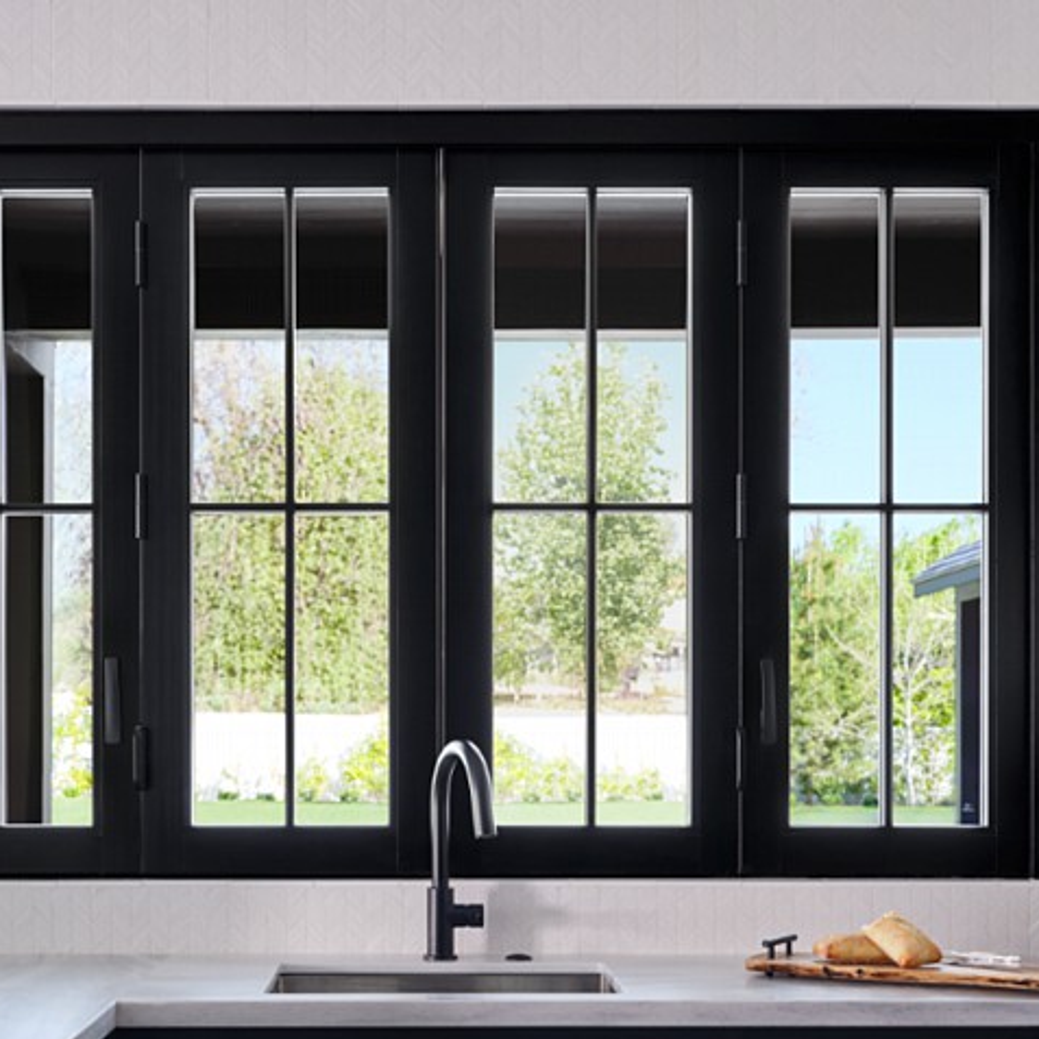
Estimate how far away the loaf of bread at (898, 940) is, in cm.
281.4
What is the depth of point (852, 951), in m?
2.838
